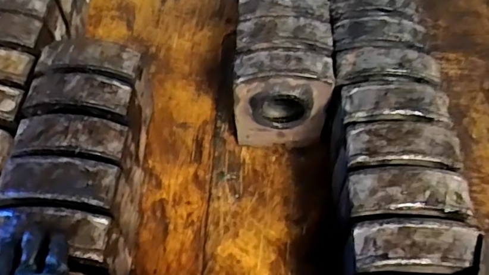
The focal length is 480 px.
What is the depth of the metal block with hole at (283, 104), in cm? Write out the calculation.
Endpoints: (232, 88), (333, 88)
Physical size ≈ 17.5 cm
Size in pixels = 333 - 232 = 101 px
Depth = focal length * physical size / size in pixels = 480 * 17.5 / 101 = 83.2 cm
